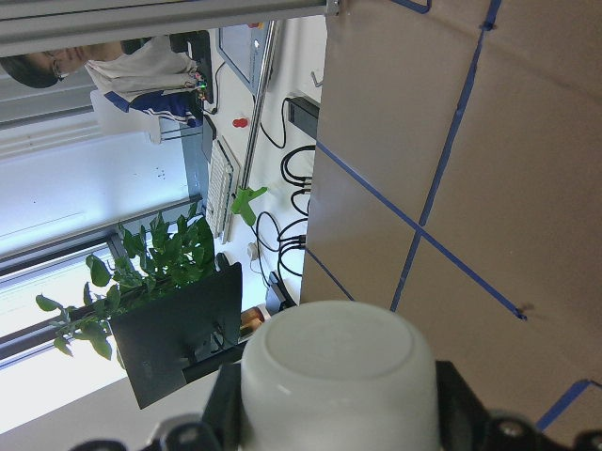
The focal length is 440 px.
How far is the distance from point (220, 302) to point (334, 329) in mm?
1009

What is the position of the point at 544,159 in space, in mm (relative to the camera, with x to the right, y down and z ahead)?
(219, -60, 397)

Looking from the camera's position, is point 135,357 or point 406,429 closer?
point 406,429

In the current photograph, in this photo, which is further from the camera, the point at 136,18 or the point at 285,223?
the point at 285,223

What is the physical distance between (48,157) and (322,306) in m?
3.70

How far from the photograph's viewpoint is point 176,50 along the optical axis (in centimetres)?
114.6

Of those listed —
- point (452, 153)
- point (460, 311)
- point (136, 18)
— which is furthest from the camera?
point (460, 311)

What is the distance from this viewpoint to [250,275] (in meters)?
1.44

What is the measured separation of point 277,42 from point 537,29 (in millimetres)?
571

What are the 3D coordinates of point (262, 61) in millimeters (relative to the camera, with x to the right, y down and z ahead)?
(-77, -316, 843)

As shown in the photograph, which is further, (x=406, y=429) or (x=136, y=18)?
(x=136, y=18)

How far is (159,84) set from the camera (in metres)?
1.46

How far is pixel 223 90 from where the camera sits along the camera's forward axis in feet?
3.75

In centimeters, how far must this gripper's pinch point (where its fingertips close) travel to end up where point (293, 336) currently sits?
4.2

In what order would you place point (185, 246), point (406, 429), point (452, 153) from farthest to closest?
point (185, 246), point (452, 153), point (406, 429)

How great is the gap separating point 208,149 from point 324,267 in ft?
2.37

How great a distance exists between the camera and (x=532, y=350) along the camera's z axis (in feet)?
1.57

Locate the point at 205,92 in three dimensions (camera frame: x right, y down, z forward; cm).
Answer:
(-27.2, -37.2, 122.2)

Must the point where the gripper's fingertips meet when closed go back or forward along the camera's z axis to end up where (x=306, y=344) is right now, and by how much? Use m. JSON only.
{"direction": "back", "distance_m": 0.034}

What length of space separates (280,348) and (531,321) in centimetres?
43.1

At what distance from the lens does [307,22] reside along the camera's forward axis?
75.0 centimetres

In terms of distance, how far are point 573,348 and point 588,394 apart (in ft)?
0.17

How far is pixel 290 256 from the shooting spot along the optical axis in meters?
1.02

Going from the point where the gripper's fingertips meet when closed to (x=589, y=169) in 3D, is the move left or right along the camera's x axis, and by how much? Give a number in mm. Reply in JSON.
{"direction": "right", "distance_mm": 229}

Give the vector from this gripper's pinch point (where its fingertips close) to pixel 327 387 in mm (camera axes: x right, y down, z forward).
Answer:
(-6, -17, -51)

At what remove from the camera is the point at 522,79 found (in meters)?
0.39

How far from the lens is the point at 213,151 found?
4.186ft
